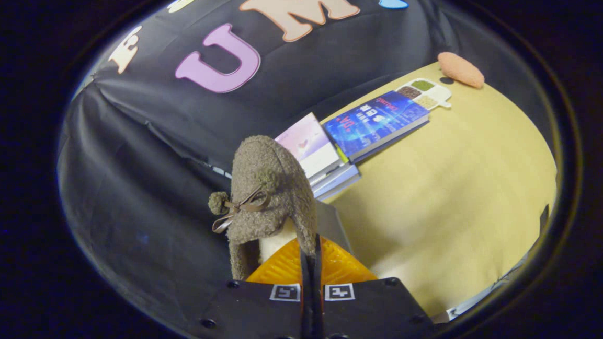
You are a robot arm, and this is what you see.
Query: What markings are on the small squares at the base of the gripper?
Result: They have black and white blocky patterns, like printed tracking tags.
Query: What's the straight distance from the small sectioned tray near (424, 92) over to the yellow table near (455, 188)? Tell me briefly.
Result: Estimated: 37.7 centimetres.
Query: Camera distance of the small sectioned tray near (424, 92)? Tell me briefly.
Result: Roughly 39.6 centimetres.
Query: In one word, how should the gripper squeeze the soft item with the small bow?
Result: Gently
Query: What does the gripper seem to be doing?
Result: Picking up or moving a fuzzy item
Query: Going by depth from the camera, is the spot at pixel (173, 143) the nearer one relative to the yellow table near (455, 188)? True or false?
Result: False.
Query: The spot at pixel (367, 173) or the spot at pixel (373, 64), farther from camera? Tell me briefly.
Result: My answer is the spot at pixel (373, 64).
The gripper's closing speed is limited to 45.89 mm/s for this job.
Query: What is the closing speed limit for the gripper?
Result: 45.89 mm/s
